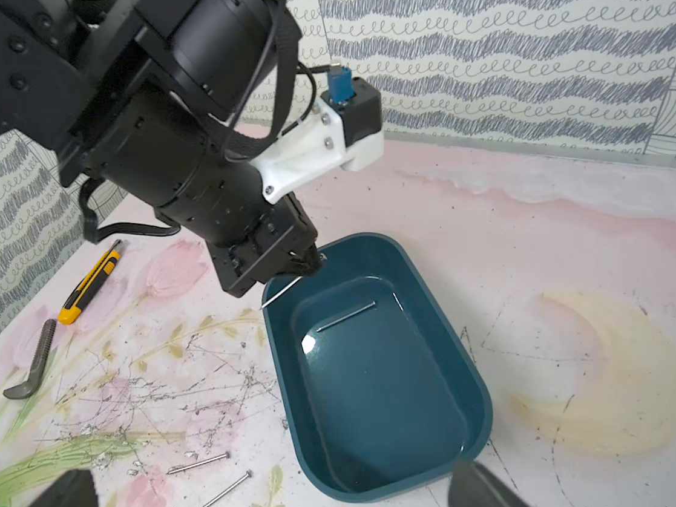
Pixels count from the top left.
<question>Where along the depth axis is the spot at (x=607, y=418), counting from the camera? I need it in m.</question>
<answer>around 0.386m</answer>
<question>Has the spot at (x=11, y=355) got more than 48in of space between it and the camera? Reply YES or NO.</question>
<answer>NO</answer>
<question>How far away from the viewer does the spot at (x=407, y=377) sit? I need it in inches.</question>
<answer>around 17.0in</answer>
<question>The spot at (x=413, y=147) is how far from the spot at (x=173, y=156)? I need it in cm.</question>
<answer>around 50.2cm</answer>
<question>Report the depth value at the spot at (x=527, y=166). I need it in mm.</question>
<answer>around 580mm</answer>
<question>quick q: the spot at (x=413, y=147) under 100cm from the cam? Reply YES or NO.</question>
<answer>YES</answer>
